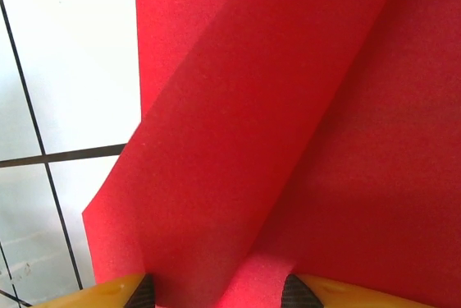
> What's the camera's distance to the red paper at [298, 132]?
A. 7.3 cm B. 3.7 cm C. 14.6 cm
A
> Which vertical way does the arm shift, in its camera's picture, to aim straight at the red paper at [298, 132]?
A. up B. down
A
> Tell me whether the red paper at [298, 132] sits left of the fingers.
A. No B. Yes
A
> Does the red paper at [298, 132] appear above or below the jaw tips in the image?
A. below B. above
B
